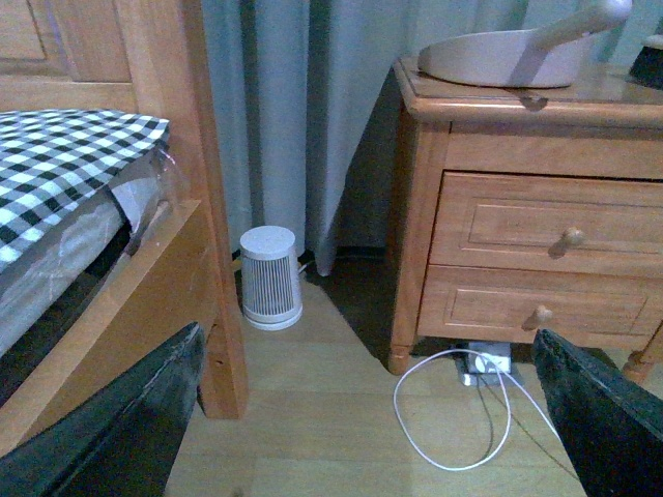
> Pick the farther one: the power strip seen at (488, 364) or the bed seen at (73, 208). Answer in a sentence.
Of the power strip seen at (488, 364) and the bed seen at (73, 208), the one with the larger depth is the power strip.
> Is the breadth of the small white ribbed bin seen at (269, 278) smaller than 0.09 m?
Nope.
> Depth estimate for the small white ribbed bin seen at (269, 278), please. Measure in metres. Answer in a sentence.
In camera coordinates, the small white ribbed bin seen at (269, 278) has a depth of 0.865 m.
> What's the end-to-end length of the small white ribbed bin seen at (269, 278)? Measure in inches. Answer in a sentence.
The object referred to as the small white ribbed bin seen at (269, 278) is roughly 9.3 in long.
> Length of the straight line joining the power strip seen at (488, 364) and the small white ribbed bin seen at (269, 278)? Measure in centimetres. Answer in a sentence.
The Euclidean distance from the power strip seen at (488, 364) to the small white ribbed bin seen at (269, 278) measures 46.7 cm.
